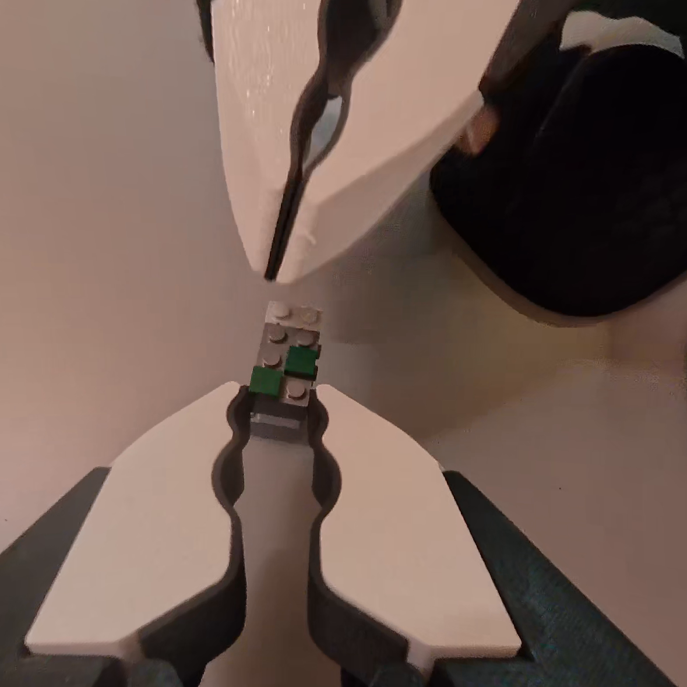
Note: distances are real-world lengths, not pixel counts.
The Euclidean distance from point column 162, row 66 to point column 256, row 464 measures 232 millimetres.
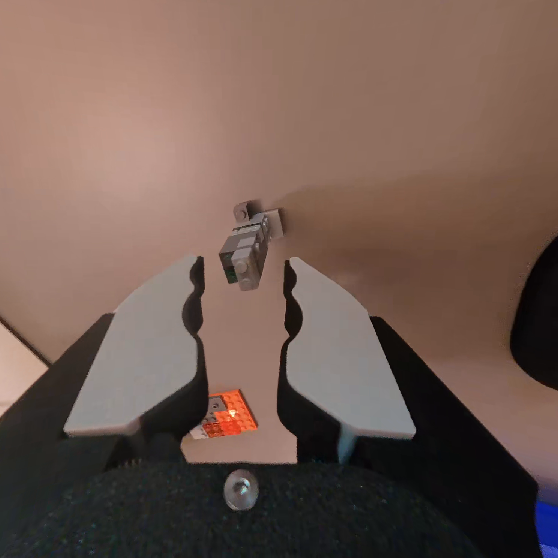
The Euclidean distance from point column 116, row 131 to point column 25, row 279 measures 143 millimetres.
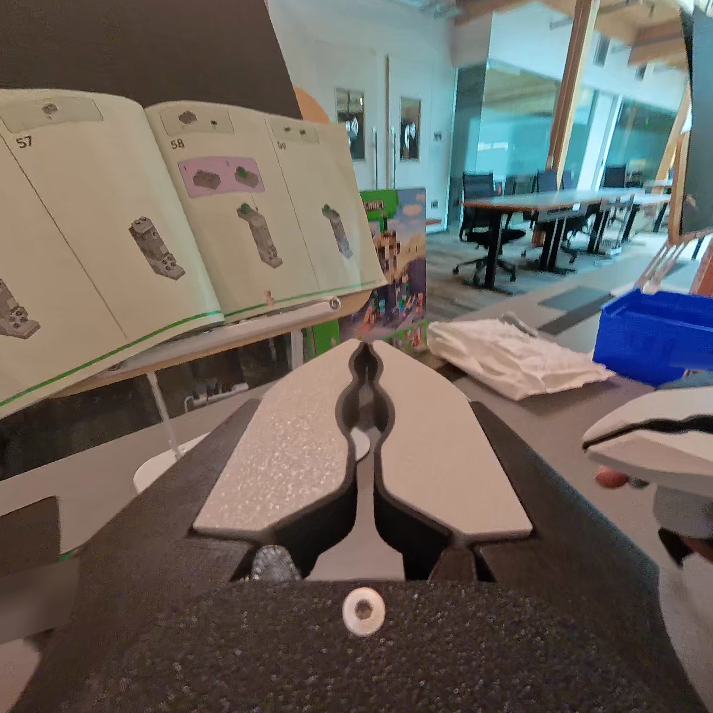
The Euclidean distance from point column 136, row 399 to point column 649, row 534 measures 2098 millimetres.
